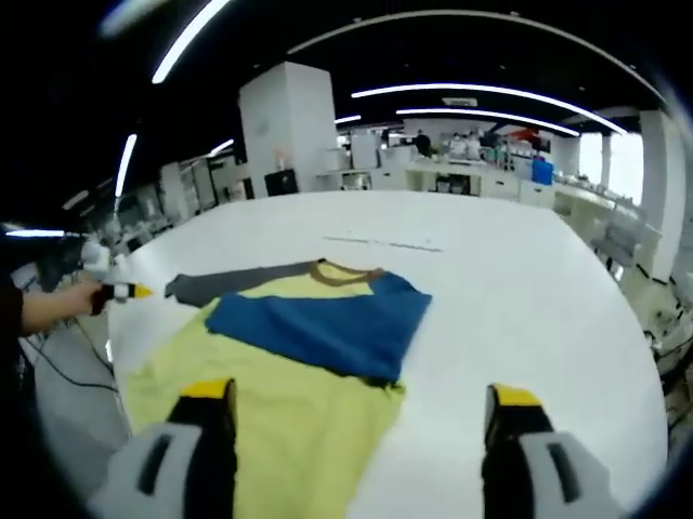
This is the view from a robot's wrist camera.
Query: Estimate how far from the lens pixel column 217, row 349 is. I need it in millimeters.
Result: roughly 254mm
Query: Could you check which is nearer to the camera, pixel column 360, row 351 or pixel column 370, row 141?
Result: pixel column 360, row 351
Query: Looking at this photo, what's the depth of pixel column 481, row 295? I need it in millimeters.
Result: roughly 284mm
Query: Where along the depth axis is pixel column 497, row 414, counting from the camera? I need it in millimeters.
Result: roughly 69mm
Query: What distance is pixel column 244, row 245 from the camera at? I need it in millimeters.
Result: roughly 609mm
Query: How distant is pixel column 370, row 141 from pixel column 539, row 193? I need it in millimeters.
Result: roughly 1827mm
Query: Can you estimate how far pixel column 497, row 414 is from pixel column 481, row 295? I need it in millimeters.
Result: roughly 246mm
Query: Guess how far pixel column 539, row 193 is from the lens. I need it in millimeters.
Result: roughly 1571mm
